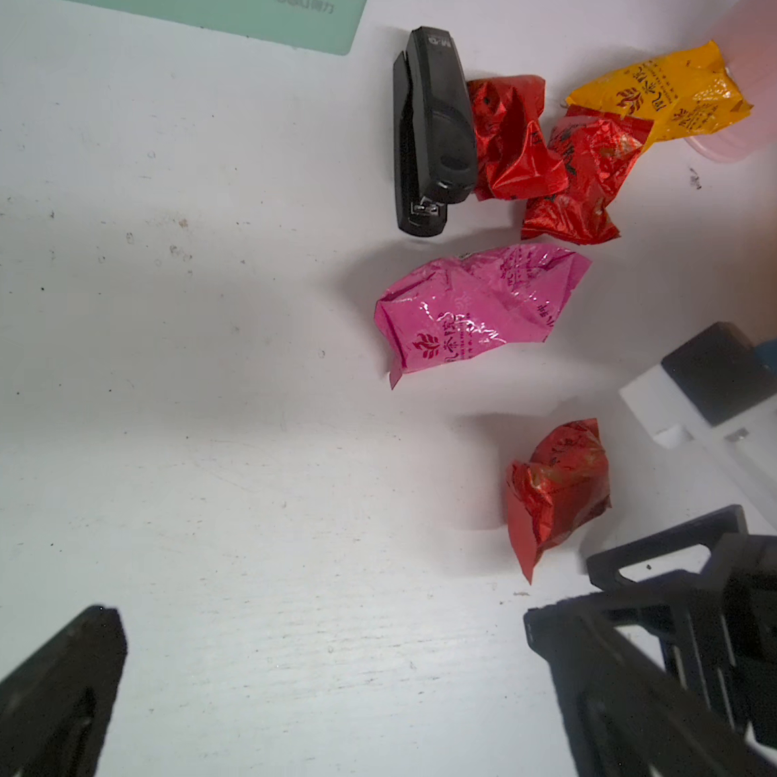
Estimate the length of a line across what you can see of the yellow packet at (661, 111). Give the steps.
Real size ≈ 5.3 cm
Edges: (646, 61), (670, 139)
Size in pixels = sqrt((670 - 646)^2 + (139 - 61)^2) = 82 px
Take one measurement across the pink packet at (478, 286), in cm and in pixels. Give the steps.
Real size ≈ 4.6 cm
Edges: (469, 254), (497, 346)
Size in pixels = sqrt((497 - 469)^2 + (346 - 254)^2) = 96 px
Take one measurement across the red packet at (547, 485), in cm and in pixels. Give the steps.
Real size ≈ 4.0 cm
Edges: (526, 463), (583, 523)
Size in pixels = sqrt((583 - 526)^2 + (523 - 463)^2) = 83 px
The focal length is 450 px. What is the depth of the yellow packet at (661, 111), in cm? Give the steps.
Distance = focal length * real size / size in pixels = 450 * 5.3 / 82 = 29.1 cm
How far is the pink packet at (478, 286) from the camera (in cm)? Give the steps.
Distance = focal length * real size / size in pixels = 450 * 4.6 / 96 = 21.6 cm
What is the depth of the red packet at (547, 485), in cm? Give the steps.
Distance = focal length * real size / size in pixels = 450 * 4.0 / 83 = 21.7 cm
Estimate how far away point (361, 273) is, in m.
0.260
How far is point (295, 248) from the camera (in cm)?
25.2
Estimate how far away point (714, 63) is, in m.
0.294
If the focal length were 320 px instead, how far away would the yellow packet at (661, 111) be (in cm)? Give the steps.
Distance = focal length * real size / size in pixels = 320 * 5.3 / 82 = 20.7 cm
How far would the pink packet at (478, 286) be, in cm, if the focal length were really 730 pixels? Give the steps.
Distance = focal length * real size / size in pixels = 730 * 4.6 / 96 = 35.0 cm
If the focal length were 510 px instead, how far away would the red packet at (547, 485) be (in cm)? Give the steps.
Distance = focal length * real size / size in pixels = 510 * 4.0 / 83 = 24.6 cm
